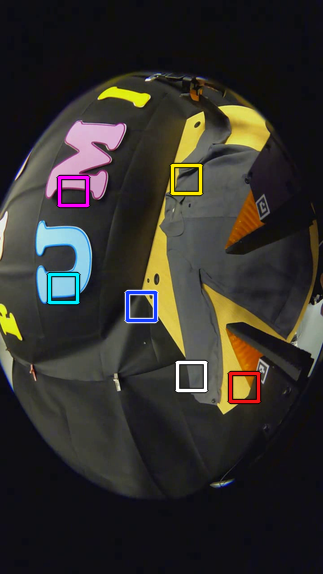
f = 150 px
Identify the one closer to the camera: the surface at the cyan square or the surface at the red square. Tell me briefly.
The surface at the red square is the nearer one.

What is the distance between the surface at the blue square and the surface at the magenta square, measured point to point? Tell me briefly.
Close to 67.8 centimeters.

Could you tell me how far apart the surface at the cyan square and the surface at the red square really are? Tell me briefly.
Best guess: 74.9 centimeters.

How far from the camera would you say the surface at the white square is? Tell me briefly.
Maybe 39.5 centimeters.

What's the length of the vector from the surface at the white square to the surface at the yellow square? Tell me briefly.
approx 68.9 centimeters

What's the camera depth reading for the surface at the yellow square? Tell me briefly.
The camera is 41.4 centimeters from the surface at the yellow square.

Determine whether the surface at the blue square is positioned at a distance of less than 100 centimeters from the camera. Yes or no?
Yes

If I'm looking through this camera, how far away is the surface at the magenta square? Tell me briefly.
Maybe 30.4 centimeters.

